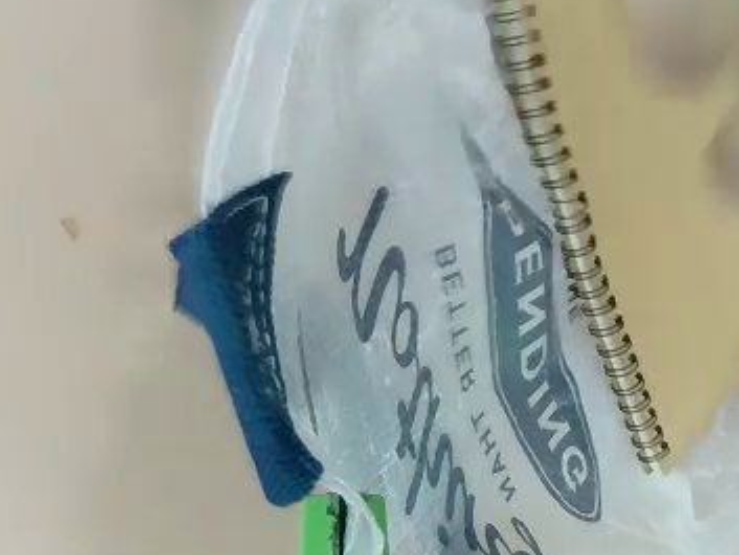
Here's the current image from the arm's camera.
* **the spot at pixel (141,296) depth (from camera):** 36.0 cm.
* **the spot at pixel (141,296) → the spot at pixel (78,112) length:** 9.8 cm.
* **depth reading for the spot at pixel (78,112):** 35.1 cm.
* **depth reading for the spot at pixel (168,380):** 36.4 cm.
